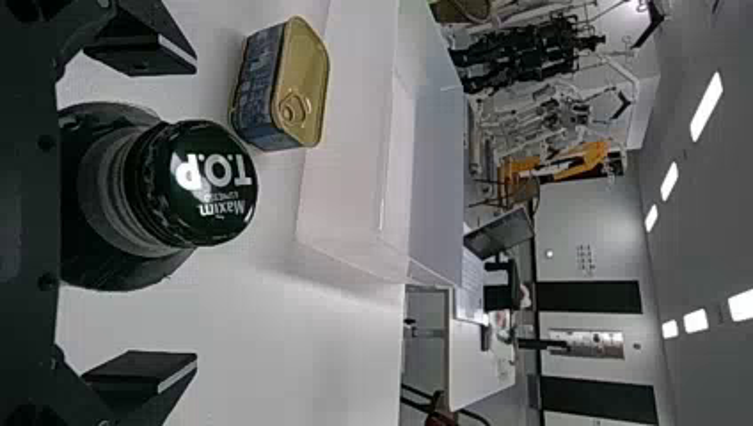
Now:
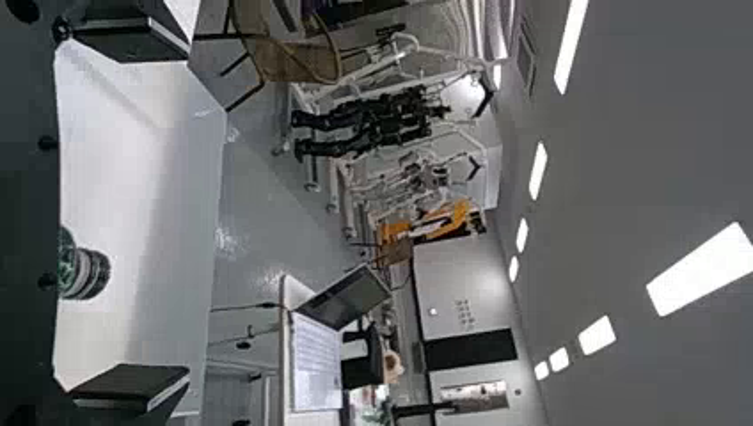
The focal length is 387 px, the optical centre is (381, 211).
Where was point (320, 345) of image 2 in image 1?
[471, 270]
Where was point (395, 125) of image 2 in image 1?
[537, 59]
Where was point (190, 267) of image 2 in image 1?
[446, 205]
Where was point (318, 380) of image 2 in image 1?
[468, 298]
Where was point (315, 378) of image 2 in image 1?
[466, 295]
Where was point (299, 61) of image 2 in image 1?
[451, 1]
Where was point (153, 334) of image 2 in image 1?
[424, 247]
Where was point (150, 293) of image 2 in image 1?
[418, 220]
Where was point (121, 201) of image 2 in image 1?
[401, 157]
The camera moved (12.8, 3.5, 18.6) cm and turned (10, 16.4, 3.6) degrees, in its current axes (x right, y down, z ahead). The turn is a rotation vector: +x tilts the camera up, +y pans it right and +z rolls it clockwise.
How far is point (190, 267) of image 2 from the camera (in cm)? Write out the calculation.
Same point in image 1: (446, 205)
Lens distortion: small
Corrected for the turn = (446, 205) rotated by (-10, -16.4, -3.6) degrees = (336, 273)
Disparity in x = 336 − 190 = 146 px
Pixels from centre = 336 − 381 = -45 px
Depth = (focal length × move right − pixels from centre × move ahead) ÷ disparity = (387 × 12.8 − (-45) × 18.6) ÷ 146 = (4953.6 − (-837)) ÷ 146 = 5790.6 ÷ 146 = 39.7 cm
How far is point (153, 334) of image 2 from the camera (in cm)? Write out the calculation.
Same point in image 1: (424, 247)
Lens distortion: small
Corrected for the turn = (424, 247) rotated by (-10, -16.4, -3.6) degrees = (316, 319)
Disparity in x = 316 − 153 = 163 px
Pixels from centre = 316 − 381 = -65 px
Depth = (focal length × move right − pixels from centre × move ahead) ÷ disparity = (387 × 12.8 − (-65) × 18.6) ÷ 163 = (4953.6 − (-1209)) ÷ 163 = 6162.6 ÷ 163 = 37.8 cm
